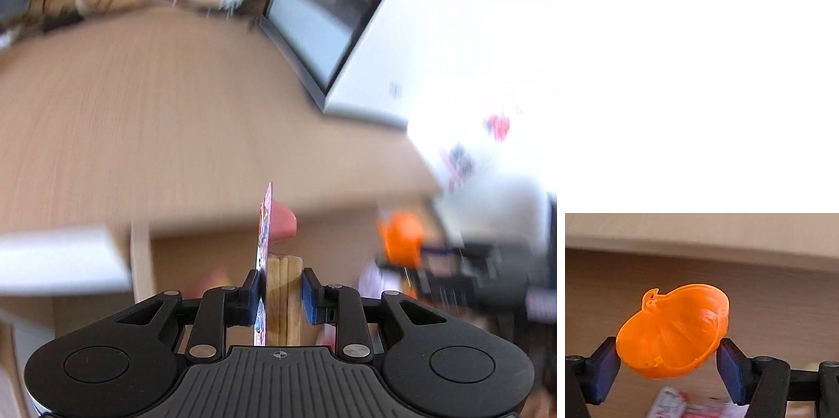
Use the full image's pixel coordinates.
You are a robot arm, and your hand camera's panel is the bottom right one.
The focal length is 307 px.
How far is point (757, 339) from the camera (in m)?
0.297
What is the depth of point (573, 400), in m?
0.071
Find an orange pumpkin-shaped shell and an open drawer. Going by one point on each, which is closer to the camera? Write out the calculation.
Orange pumpkin-shaped shell: pixel (674, 329), depth ≈ 13.0 cm
Open drawer: pixel (580, 290), depth ≈ 34.6 cm
Compare the depths: 13.0 < 34.6
Closer: orange pumpkin-shaped shell
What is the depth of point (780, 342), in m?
0.292
